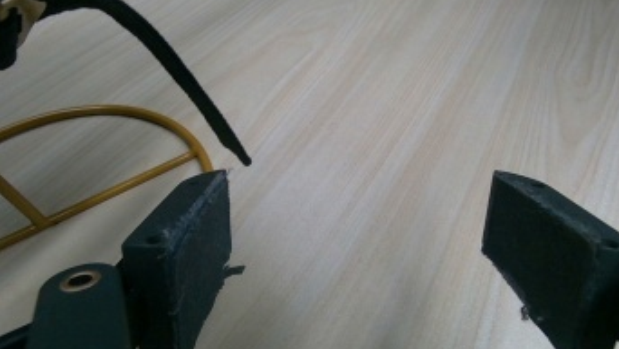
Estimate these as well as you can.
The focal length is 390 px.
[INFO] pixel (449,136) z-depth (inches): 8.0
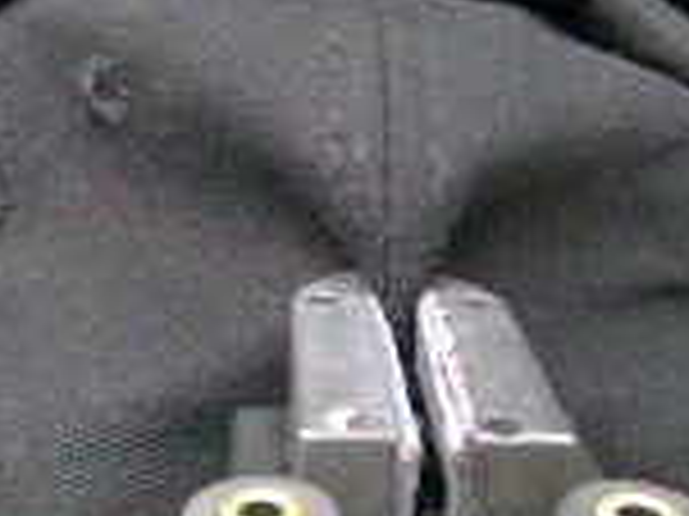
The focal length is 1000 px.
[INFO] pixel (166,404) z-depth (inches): 4.3
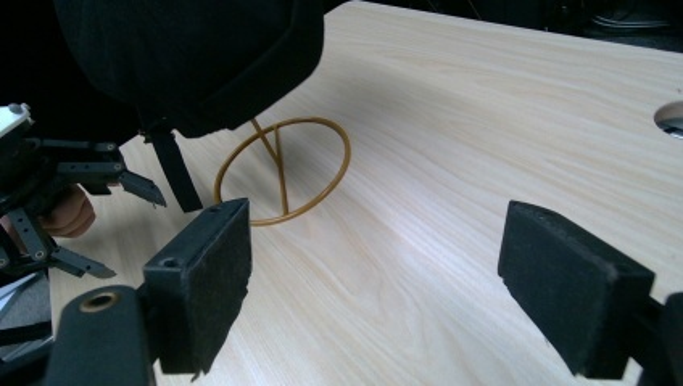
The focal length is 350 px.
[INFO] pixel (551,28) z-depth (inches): 48.9
